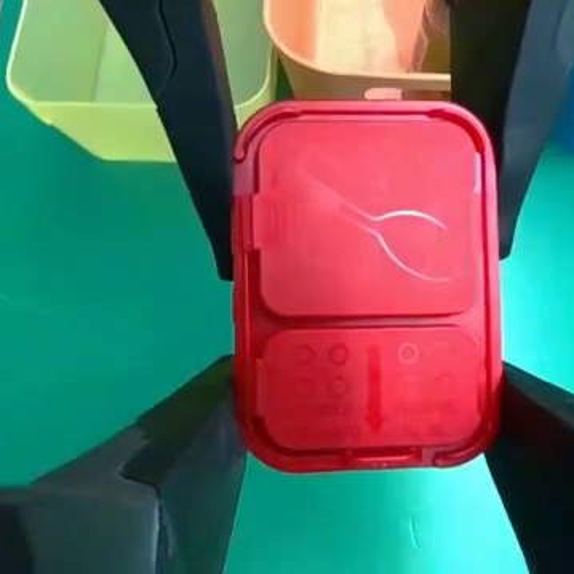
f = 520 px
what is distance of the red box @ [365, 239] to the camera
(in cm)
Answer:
9.0 centimetres.
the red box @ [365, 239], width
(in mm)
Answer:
46 millimetres.
